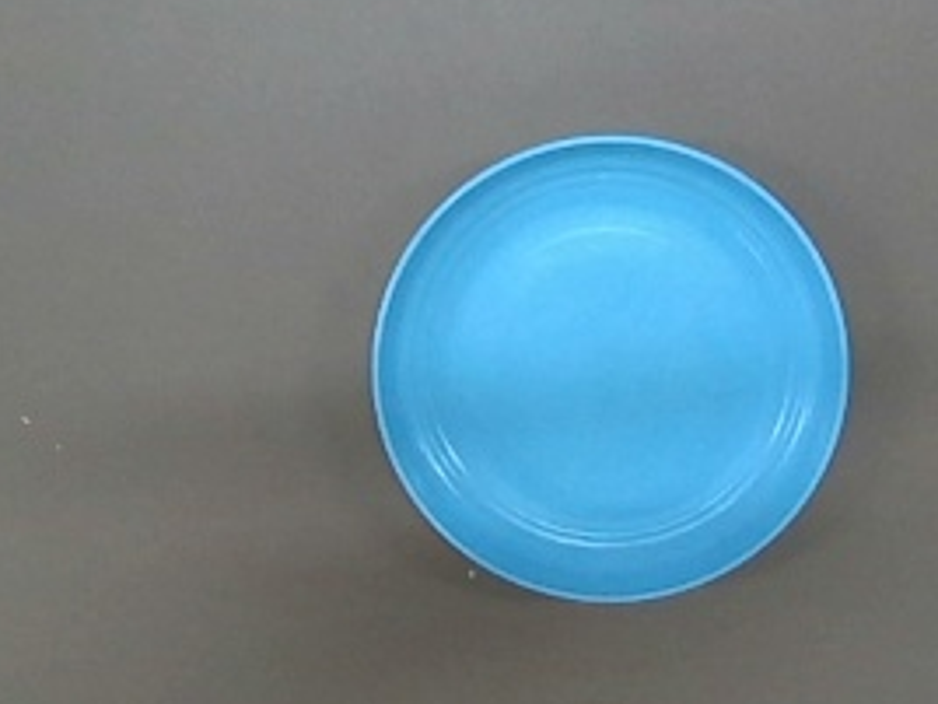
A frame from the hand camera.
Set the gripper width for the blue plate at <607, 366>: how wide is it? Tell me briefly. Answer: The blue plate at <607, 366> is approximately 7.7 inches in width.
